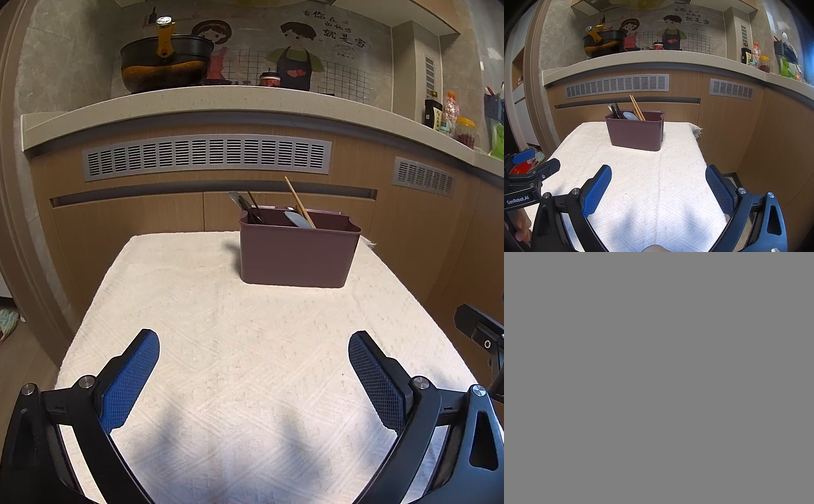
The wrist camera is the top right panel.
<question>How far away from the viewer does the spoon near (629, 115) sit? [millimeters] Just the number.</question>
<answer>351</answer>
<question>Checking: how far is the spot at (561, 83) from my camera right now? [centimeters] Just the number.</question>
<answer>48.1</answer>
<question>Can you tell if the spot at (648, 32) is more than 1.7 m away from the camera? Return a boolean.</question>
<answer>false</answer>
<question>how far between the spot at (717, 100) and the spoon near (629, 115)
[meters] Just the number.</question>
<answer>0.426</answer>
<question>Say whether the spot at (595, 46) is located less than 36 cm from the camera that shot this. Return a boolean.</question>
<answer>false</answer>
